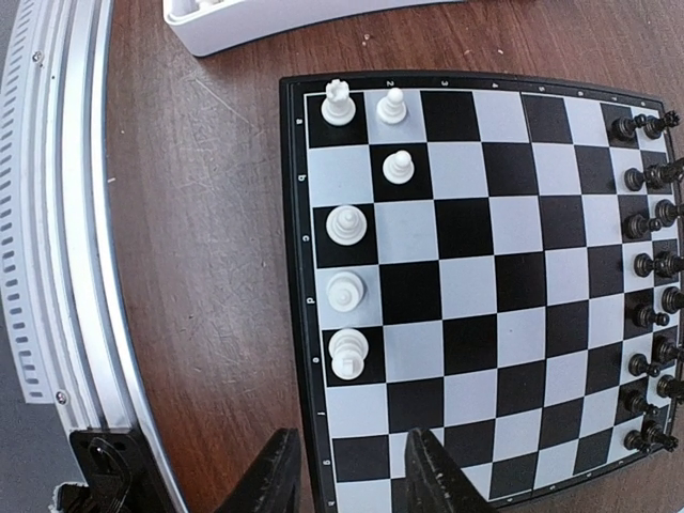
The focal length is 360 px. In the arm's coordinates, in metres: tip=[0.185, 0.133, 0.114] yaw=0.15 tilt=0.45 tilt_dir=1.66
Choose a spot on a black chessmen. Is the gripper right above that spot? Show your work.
Black chessmen: pixel (635, 442)
Going straight down, the gripper lands at: (347, 368)
Offset right in the image ≈ 0.204 m
Offset up in the image ≈ -0.079 m
Image right, in the arm's axes = (cos(yaw), sin(yaw)) = (cos(0.15), sin(0.15)) = (0.989, 0.149)
Image up, in the arm's axes = (-sin(yaw), cos(yaw)) = (-0.149, 0.989)
Move = offset right · image right + offset up · image up = 0.204 · (0.989, 0.149) + (-0.079) · (-0.149, 0.989) = (0.214, -0.048) m
Goal = tip + move = (0.185, 0.133) + (0.214, -0.048) = (0.399, 0.085) m
Distance to move = √(0.214² + (-0.048)²) = 0.219 m
Lined up (within 0.02 m)? 0.219 ≥ 0.02, so no
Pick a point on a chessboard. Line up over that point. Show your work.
Chessboard: pixel (485, 262)
Going straight down, the gripper lands at: (347, 368)
Offset right in the image ≈ 0.075 m
Offset up in the image ≈ 0.052 m
Image right, in the arm's axes = (cos(yaw), sin(yaw)) = (cos(0.15), sin(0.15)) = (0.989, 0.149)
Image up, in the arm's axes = (-sin(yaw), cos(yaw)) = (-0.149, 0.989)
Move = offset right · image right + offset up · image up = 0.075 · (0.989, 0.149) + 0.052 · (-0.149, 0.989) = (0.066, 0.063) m
Goal = tip + move = (0.185, 0.133) + (0.066, 0.063) = (0.251, 0.196) m
Distance to move = √(0.066² + 0.063²) = 0.091 m
Lined up already (within 0.02 m)? 0.091 ≥ 0.02, so no
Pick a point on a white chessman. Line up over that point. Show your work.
White chessman: pixel (392, 106)
Going straight down, the gripper lands at: (347, 368)
Offset right in the image ≈ 0.025 m
Offset up in the image ≈ 0.134 m
Image right, in the arm's axes = (cos(yaw), sin(yaw)) = (cos(0.15), sin(0.15)) = (0.989, 0.149)
Image up, in the arm's axes = (-sin(yaw), cos(yaw)) = (-0.149, 0.989)
Move = offset right · image right + offset up · image up = 0.025 · (0.989, 0.149) + 0.134 · (-0.149, 0.989) = (0.005, 0.136) m
Goal = tip + move = (0.185, 0.133) + (0.005, 0.136) = (0.190, 0.269) m
Distance to move = √(0.005² + 0.136²) = 0.136 m
Lined up already (within 0.02 m)? 0.136 ≥ 0.02, so no
